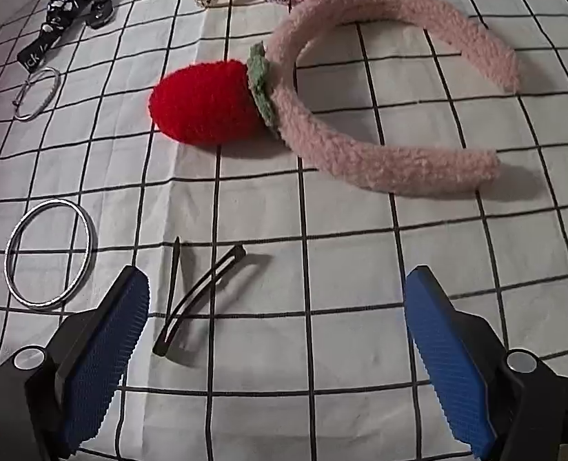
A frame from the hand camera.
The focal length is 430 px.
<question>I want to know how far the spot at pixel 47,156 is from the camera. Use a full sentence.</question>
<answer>The spot at pixel 47,156 sits 0.261 m from the camera.</answer>
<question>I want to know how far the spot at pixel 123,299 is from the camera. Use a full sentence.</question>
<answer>The spot at pixel 123,299 sits 0.099 m from the camera.</answer>
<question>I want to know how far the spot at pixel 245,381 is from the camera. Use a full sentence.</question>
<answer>The spot at pixel 245,381 sits 0.188 m from the camera.</answer>
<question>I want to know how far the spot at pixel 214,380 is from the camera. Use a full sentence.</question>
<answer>The spot at pixel 214,380 sits 0.190 m from the camera.</answer>
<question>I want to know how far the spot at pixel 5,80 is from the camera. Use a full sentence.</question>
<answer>The spot at pixel 5,80 sits 0.310 m from the camera.</answer>
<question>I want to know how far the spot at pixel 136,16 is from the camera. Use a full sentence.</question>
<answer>The spot at pixel 136,16 sits 0.306 m from the camera.</answer>
